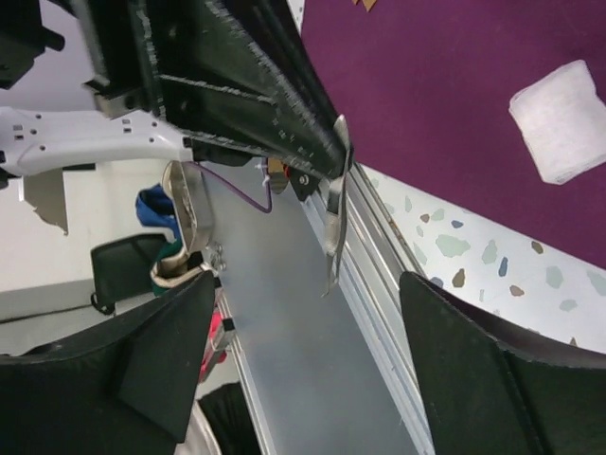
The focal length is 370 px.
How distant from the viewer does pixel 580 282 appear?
0.242 meters

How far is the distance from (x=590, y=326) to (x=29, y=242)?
9.900ft

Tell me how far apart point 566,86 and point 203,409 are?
1.169 meters

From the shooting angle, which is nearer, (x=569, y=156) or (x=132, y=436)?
(x=132, y=436)

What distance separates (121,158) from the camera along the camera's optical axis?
1.440 ft

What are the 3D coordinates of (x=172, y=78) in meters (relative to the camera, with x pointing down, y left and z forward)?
(-0.060, 0.053, 0.143)

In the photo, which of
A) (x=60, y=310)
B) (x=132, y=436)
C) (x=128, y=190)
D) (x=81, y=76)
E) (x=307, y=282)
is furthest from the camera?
(x=128, y=190)

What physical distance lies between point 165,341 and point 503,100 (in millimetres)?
279

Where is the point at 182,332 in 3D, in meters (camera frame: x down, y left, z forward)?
(0.028, 0.037, 0.106)

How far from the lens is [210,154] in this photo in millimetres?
448

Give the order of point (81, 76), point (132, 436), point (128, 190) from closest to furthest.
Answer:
point (132, 436) < point (81, 76) < point (128, 190)

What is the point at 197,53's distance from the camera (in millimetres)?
139

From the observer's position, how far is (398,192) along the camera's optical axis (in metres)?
0.374

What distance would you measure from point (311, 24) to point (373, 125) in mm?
177

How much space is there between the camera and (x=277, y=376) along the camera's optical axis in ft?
2.214

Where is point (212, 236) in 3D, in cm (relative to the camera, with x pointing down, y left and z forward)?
(0.7, 23.9, 90.8)

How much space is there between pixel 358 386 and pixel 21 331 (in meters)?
2.739

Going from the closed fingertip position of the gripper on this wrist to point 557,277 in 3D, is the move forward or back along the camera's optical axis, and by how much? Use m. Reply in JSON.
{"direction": "forward", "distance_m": 0.105}

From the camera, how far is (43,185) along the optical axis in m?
0.852

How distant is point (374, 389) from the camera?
0.436m

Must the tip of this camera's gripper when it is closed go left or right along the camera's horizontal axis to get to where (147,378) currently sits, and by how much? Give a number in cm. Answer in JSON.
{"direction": "left", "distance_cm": 3.6}

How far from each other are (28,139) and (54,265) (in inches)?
97.91

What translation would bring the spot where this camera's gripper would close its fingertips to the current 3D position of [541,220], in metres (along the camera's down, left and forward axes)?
(-0.027, -0.162, 0.107)

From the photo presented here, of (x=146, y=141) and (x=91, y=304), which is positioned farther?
(x=91, y=304)

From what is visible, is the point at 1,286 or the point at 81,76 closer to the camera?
the point at 81,76

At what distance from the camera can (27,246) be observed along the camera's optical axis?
243.1cm

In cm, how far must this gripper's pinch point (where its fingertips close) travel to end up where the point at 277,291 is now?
49.3
